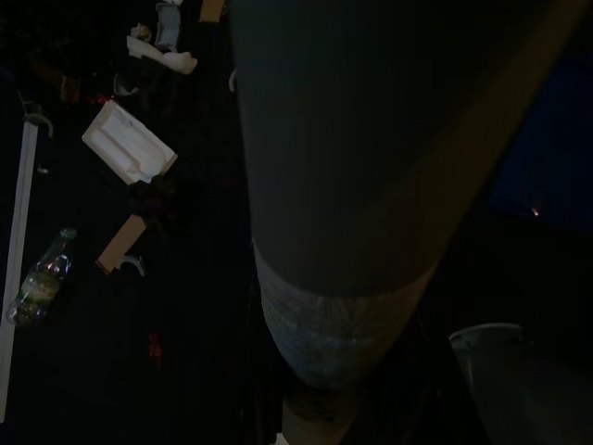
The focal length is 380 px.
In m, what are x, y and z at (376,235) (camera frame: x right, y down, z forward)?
(0.012, 0.002, 0.056)

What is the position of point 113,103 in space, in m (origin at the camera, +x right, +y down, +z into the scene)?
(-0.338, -0.216, 0.685)

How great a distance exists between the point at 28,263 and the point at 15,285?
4.9cm

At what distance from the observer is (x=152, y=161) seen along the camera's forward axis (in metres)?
0.666

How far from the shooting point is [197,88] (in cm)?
65.9

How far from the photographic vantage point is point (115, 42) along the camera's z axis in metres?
0.690

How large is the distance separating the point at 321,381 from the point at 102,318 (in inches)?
27.70

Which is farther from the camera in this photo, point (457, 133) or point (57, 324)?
point (57, 324)

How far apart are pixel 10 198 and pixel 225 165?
44.6 cm

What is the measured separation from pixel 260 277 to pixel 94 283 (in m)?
0.713

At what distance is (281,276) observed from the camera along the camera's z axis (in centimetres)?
5.8

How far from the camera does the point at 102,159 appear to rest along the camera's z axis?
691 millimetres

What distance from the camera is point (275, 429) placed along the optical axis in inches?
2.60

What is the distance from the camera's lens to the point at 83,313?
671 millimetres

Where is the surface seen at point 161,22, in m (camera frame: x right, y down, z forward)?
(-0.245, -0.357, 0.670)

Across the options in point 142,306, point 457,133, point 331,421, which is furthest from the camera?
point 142,306

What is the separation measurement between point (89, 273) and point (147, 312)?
0.137 meters

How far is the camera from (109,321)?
0.659 m

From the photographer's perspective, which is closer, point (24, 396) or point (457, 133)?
point (457, 133)

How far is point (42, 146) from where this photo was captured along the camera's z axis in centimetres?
71.9

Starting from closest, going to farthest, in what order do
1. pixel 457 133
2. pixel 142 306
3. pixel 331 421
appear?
1. pixel 457 133
2. pixel 331 421
3. pixel 142 306

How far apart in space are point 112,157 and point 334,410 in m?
0.717

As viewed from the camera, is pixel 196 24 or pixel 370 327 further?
pixel 196 24
